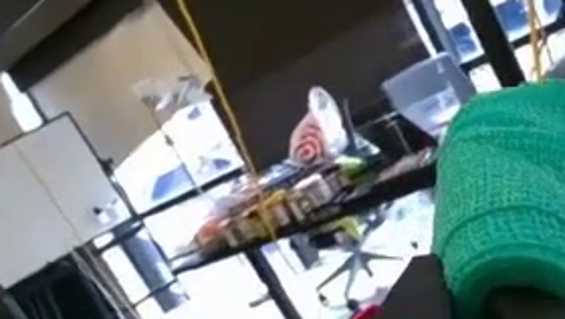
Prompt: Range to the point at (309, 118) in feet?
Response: Roughly 12.0 ft.

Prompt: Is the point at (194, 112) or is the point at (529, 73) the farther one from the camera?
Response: The point at (194, 112), by depth.

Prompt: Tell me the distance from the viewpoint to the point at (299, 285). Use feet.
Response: 12.3 ft from the camera.

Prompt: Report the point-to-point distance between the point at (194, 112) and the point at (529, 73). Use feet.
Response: They're about 10.7 ft apart.

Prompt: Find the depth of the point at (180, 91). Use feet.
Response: Roughly 13.7 ft.

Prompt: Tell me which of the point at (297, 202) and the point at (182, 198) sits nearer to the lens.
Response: The point at (297, 202) is the nearer one.

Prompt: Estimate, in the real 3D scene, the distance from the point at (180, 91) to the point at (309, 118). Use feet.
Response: About 3.1 ft.

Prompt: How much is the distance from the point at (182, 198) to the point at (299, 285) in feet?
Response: roughly 3.7 ft

